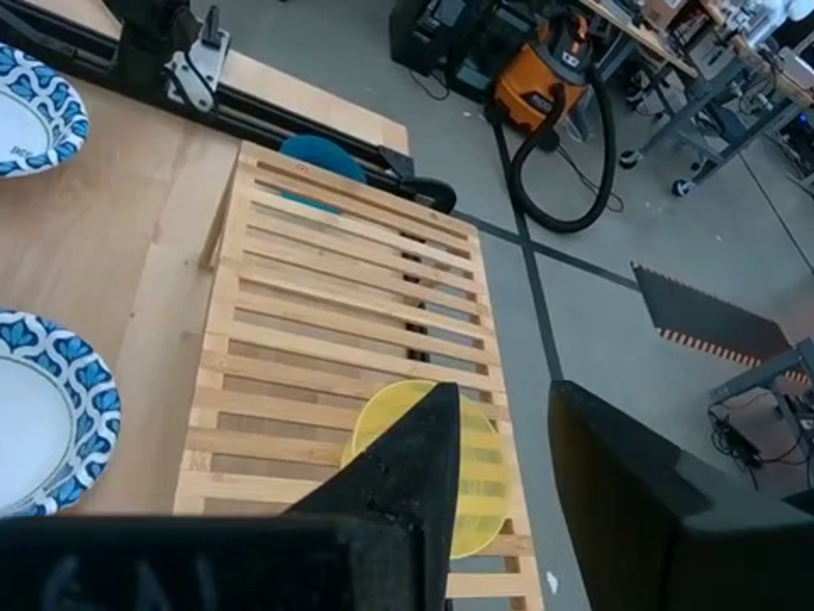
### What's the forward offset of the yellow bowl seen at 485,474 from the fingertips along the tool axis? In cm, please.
about 24.9 cm

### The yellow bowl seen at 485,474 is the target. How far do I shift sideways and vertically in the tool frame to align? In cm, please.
1.8 cm to the right, 20.6 cm down

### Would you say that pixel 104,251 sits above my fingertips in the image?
yes

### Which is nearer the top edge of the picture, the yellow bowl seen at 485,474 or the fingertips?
the fingertips

